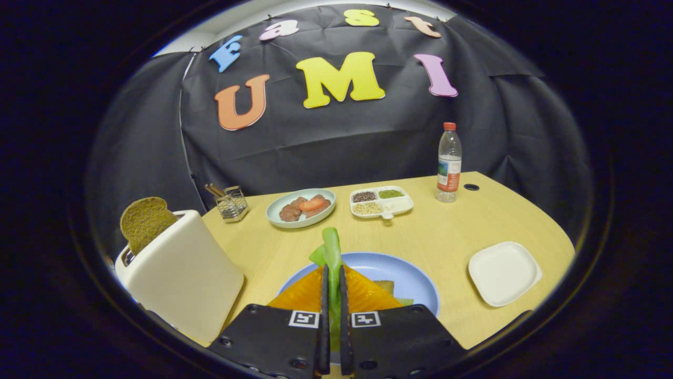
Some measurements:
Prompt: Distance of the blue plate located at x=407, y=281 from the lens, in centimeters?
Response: The depth is 18.8cm.

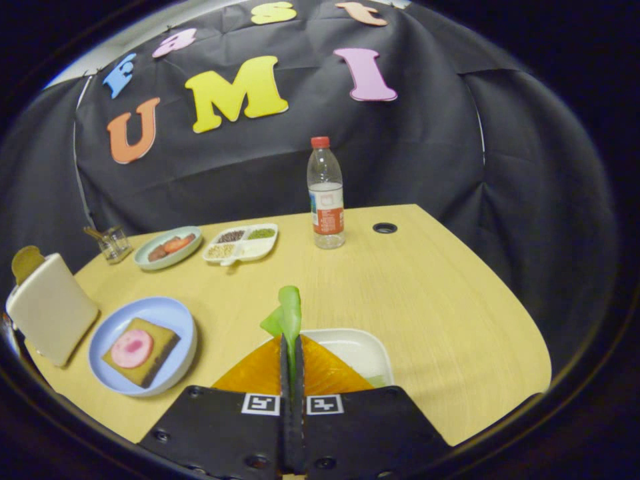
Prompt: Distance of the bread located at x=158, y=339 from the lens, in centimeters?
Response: The depth is 18.7cm.

